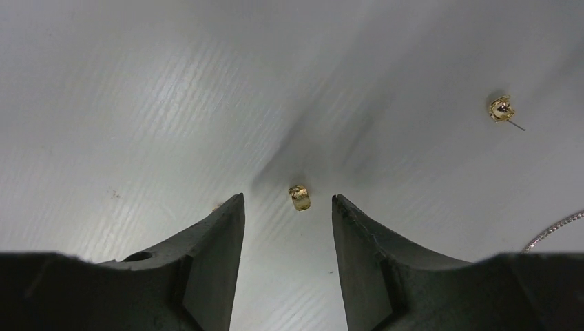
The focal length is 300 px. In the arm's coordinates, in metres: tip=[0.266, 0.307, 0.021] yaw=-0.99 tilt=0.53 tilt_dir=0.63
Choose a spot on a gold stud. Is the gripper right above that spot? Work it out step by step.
Gold stud: pixel (299, 193)
Spot straight below the gripper: (288, 188)
Gap right in the image ≈ 0.006 m
Gap up in the image ≈ -0.002 m
Image right, in the arm's axes = (cos(yaw), sin(yaw)) = (cos(-0.99), sin(-0.99)) = (0.549, -0.836)
Image up, in the arm's axes = (-sin(yaw), cos(yaw)) = (0.836, 0.549)
Move = gap right × image right + gap up × image up = 0.006 × (0.549, -0.836) + (-0.002) × (0.836, 0.549) = (0.002, -0.006) m
Goal = tip + move = (0.266, 0.307) + (0.002, -0.006) = (0.268, 0.301) m
Distance to move = √(0.002² + (-0.006)²) = 0.006 m
Lined up (within 0.02 m)? 0.006 < 0.02, so yes
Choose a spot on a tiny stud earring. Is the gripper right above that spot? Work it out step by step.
Tiny stud earring: pixel (501, 112)
Spot straight below the gripper: (288, 188)
Gap right in the image ≈ 0.100 m
Gap up in the image ≈ 0.043 m
Image right, in the arm's axes = (cos(yaw), sin(yaw)) = (cos(-0.99), sin(-0.99)) = (0.549, -0.836)
Image up, in the arm's axes = (-sin(yaw), cos(yaw)) = (0.836, 0.549)
Move = gap right × image right + gap up × image up = 0.100 × (0.549, -0.836) + 0.043 × (0.836, 0.549) = (0.091, -0.060) m
Goal = tip + move = (0.266, 0.307) + (0.091, -0.060) = (0.357, 0.247) m
Distance to move = √(0.091² + (-0.060)²) = 0.109 m
Lined up (within 0.02 m)? 0.109 ≥ 0.02, so no
